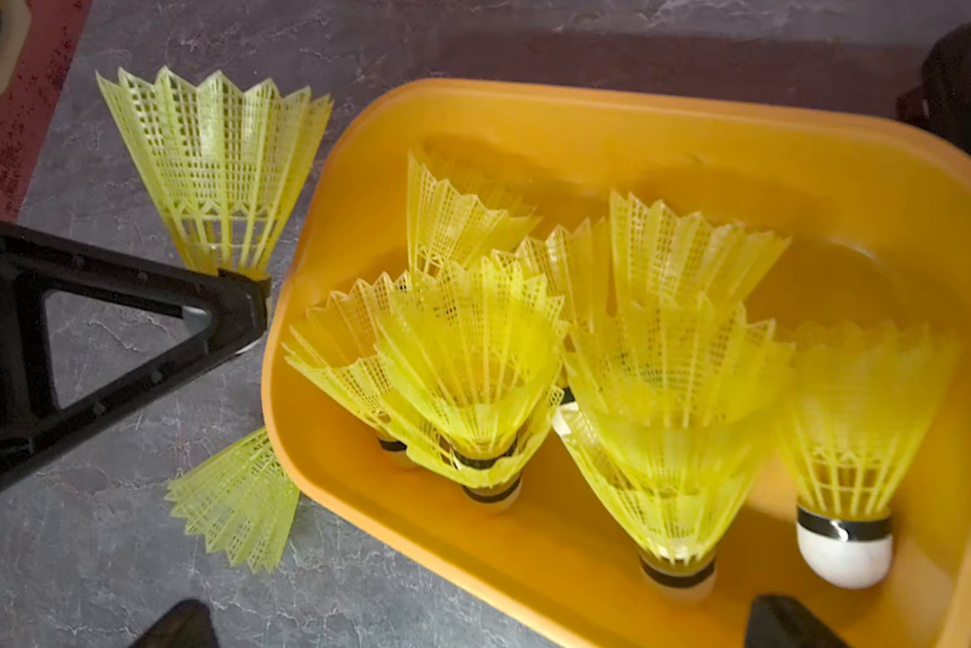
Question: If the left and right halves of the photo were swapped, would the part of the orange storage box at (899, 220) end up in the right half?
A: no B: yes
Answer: A

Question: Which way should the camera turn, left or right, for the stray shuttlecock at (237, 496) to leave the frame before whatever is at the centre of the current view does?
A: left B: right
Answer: B

